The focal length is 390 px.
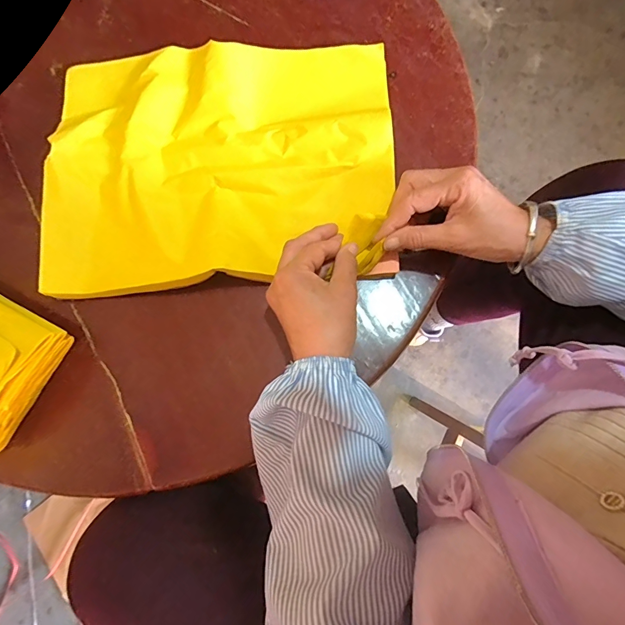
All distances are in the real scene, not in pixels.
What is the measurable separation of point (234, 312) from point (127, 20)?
378 millimetres

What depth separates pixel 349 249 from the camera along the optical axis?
359mm

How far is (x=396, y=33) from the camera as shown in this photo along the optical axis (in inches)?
17.32

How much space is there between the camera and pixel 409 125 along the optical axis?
418 millimetres

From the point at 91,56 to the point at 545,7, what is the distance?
115.6 centimetres

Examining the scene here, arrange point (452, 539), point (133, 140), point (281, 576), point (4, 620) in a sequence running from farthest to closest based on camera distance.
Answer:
point (4, 620) > point (133, 140) > point (281, 576) > point (452, 539)

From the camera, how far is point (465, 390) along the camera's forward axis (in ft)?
2.81

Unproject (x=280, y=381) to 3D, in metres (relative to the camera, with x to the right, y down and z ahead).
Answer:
(-0.025, 0.053, 0.307)

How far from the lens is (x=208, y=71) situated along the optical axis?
1.339 ft

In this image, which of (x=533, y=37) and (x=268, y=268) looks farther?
(x=533, y=37)

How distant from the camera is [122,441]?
1.248 feet

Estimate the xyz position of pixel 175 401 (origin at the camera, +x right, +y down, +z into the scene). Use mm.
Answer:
(-132, 86, 385)

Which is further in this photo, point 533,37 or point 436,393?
point 533,37

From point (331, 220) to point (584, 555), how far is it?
12.40 inches

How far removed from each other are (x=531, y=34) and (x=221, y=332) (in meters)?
1.18

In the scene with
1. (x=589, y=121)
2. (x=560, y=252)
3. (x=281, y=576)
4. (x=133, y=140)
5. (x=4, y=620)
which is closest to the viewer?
(x=281, y=576)

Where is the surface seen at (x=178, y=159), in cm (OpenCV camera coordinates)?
(-13.8, -15.8, 40.6)

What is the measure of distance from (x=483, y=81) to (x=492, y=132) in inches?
5.63

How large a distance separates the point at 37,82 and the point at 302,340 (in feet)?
1.47

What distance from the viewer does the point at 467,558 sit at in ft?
0.67

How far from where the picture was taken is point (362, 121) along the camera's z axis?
1.264ft

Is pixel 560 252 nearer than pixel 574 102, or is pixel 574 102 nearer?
pixel 560 252

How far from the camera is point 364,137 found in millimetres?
385
